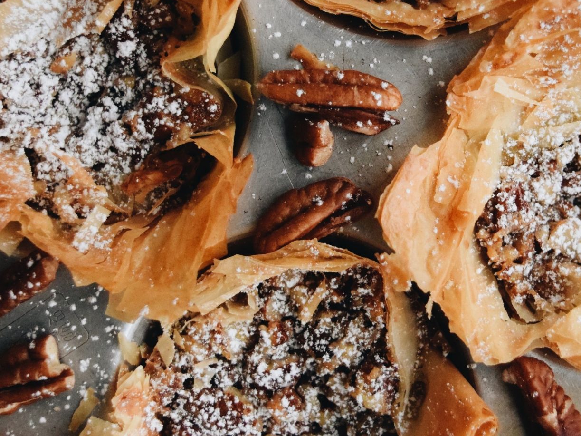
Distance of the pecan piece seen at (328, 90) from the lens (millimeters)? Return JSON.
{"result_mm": 223}
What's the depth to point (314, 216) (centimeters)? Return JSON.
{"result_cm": 22.6}
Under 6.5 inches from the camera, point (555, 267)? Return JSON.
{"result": false}
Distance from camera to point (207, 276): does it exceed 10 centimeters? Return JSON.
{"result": true}
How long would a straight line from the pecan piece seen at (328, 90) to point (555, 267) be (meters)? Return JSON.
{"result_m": 0.061}
